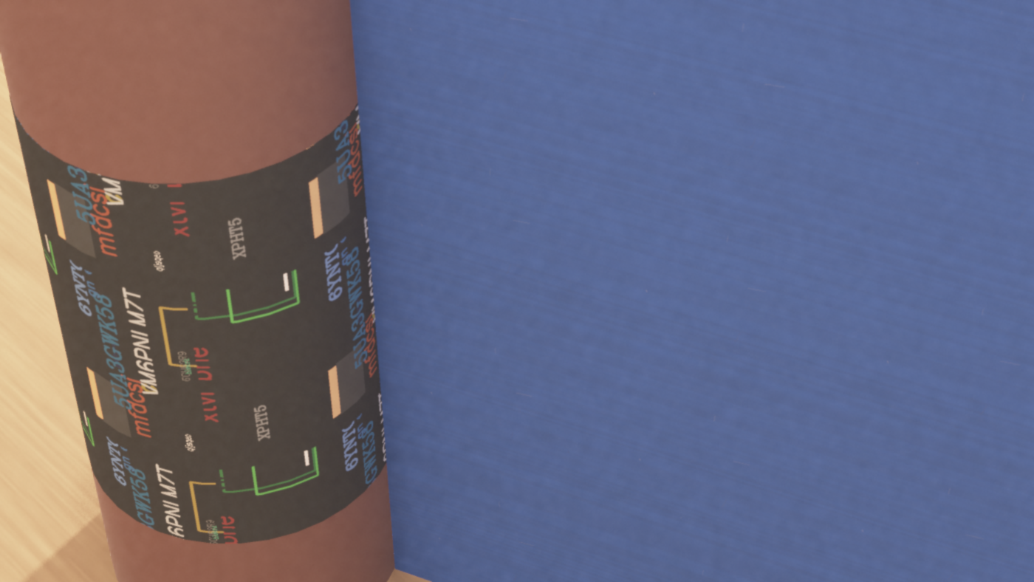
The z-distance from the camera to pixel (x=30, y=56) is 16.5 inches.
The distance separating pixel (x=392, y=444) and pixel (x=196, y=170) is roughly 4.4 inches.
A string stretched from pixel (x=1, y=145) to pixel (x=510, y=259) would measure 10.7 inches.
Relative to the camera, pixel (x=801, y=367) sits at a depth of 17.4 inches.
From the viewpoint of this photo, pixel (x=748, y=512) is 18.8 inches away.
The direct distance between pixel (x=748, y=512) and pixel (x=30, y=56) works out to 7.2 inches.
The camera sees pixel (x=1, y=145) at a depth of 26.6 inches.
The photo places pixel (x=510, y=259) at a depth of 18.0 inches.
